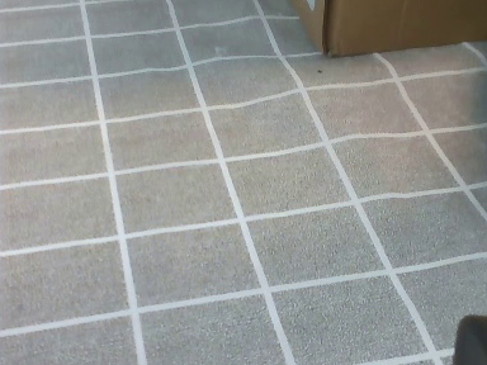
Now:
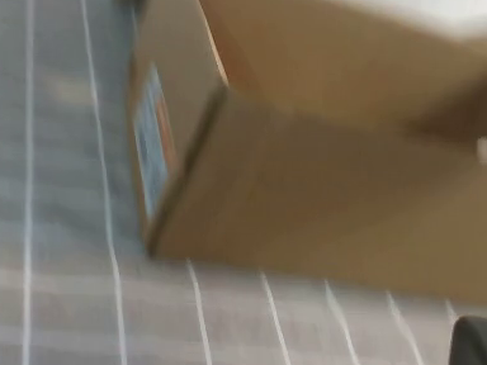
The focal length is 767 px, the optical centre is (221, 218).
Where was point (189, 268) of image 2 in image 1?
[377, 57]
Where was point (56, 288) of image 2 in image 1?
[237, 110]
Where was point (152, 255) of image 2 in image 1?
[329, 50]
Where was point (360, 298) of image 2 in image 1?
out of view
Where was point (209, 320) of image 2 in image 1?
[418, 98]
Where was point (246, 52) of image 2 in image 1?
out of view
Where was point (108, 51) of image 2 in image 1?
out of view
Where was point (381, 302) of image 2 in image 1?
out of view
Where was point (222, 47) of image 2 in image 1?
out of view
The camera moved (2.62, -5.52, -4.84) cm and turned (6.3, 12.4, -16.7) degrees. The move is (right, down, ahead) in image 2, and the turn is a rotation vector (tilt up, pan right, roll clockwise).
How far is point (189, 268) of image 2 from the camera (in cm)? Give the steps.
In image 1: (377, 57)
Lens distortion: small
With the camera's turn undone = (377, 57) rotated by (-6.3, -12.4, 16.7) degrees = (236, 171)
Shift in y = 171 - 268 = -97 px
Pixels from centre = 171 - 218 = -47 px
Depth = (focal length · move down - pixels from centre · move ahead) / shift = (767 · (-5.52) - (-47) · (-4.84)) / (-97) = (-4233.84 - 227.48) / (-97) = -4461.32 / (-97) = 46.0 cm
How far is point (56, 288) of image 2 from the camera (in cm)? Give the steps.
In image 1: (237, 110)
Lens distortion: small
With the camera's turn undone = (237, 110) rotated by (-6.3, -12.4, 16.7) degrees = (91, 178)
Shift in y = 178 - 288 = -110 px
Pixels from centre = 178 - 218 = -40 px
Depth = (focal length · move down - pixels from centre · move ahead) / shift = (767 · (-5.52) - (-40) · (-4.84)) / (-110) = (-4233.84 - 193.6) / (-110) = -4427.44 / (-110) = 40.2 cm
